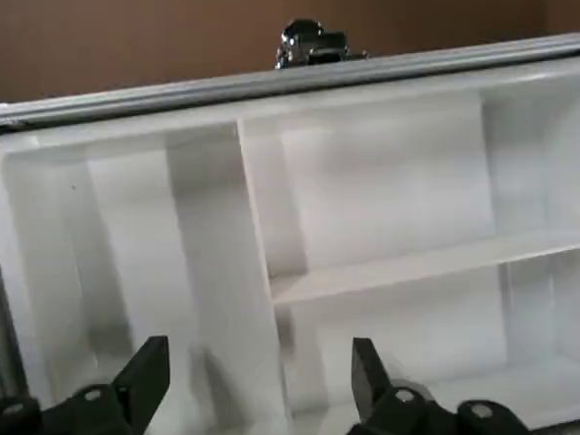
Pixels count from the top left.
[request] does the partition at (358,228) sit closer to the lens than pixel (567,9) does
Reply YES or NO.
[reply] YES
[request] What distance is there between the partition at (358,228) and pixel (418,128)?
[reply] 5.2 cm
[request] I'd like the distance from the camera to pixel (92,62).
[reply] 22.8 cm
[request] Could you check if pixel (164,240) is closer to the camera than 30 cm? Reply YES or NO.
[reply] YES
